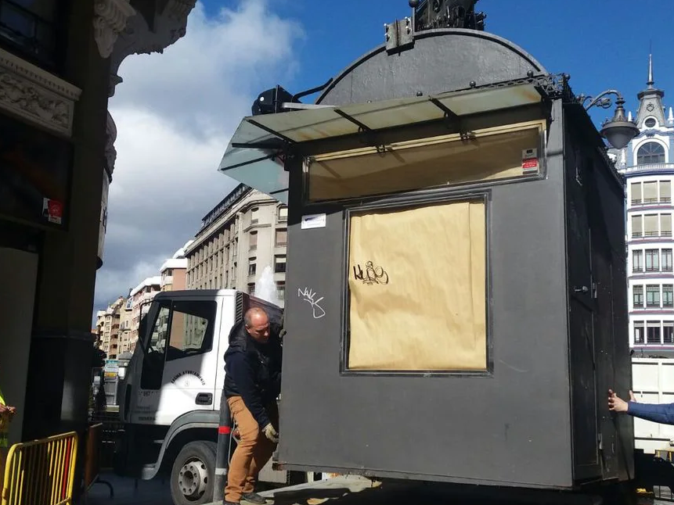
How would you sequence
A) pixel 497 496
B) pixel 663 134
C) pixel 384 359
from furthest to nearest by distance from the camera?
pixel 663 134 > pixel 497 496 > pixel 384 359

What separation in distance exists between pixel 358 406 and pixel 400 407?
0.32 m

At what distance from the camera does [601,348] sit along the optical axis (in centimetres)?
578

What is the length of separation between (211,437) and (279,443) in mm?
3904

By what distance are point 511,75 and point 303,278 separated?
2.08m

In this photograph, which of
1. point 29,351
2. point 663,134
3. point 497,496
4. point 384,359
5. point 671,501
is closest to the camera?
point 384,359

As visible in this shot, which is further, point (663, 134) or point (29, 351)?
point (663, 134)

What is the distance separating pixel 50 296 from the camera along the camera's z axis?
872cm

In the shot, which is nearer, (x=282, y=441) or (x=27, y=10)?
(x=282, y=441)

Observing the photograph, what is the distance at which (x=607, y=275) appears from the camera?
6227 mm

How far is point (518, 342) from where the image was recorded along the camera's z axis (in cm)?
479

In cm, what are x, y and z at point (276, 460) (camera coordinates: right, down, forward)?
(-45, 156, 554)

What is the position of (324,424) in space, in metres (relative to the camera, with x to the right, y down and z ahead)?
(-0.09, 1.24, 5.31)

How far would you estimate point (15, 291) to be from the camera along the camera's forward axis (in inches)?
348

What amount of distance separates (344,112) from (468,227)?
118 centimetres

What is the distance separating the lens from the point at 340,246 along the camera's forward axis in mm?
5522

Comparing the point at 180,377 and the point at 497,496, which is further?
the point at 180,377

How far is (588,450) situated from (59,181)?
6591 mm

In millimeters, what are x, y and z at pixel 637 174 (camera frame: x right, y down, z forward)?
(27172, -7042, 69411)

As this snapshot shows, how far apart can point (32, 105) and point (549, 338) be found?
6.49 metres

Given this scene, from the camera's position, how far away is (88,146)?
9.15 meters

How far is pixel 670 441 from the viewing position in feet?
42.2

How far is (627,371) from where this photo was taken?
275 inches
